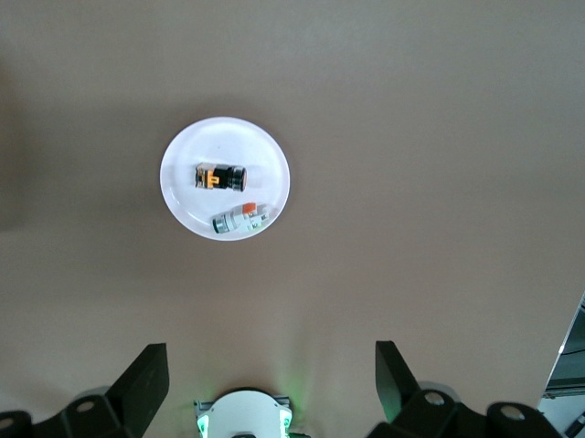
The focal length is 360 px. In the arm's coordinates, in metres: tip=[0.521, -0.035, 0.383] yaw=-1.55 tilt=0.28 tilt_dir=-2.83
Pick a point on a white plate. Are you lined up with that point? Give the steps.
White plate: pixel (218, 140)
Going straight down, the gripper lands at: (262, 163)
Gap right in the picture: about -0.060 m
Gap up in the picture: about 0.034 m
Picture right, in the arm's axes = (cos(yaw), sin(yaw)) = (cos(-1.55), sin(-1.55)) = (0.021, -1.000)
Picture up, in the arm's axes = (-sin(yaw), cos(yaw)) = (1.000, 0.021)
Move = gap right * picture right + gap up * picture up = -0.060 * (0.021, -1.000) + 0.034 * (1.000, 0.021) = (0.033, 0.061) m
New position = tip + move = (0.521, -0.035) + (0.033, 0.061) = (0.554, 0.026) m
Length of the move = sqrt(0.033^2 + 0.061^2) = 0.069 m
Lined up (within 0.02 m)? 0.069 >= 0.02, so no
